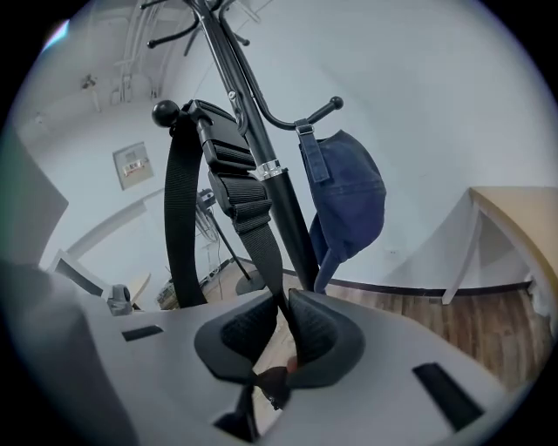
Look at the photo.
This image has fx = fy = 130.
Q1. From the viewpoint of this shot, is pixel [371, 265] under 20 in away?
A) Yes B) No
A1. B

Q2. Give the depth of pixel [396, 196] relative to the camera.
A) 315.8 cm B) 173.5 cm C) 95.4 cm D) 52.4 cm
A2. D

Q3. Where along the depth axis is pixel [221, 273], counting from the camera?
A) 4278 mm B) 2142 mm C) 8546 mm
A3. B

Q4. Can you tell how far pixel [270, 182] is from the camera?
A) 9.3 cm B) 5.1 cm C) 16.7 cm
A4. C

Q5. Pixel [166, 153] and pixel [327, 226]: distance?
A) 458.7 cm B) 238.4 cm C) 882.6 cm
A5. B

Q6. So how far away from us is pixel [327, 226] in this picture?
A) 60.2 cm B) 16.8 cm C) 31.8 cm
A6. B

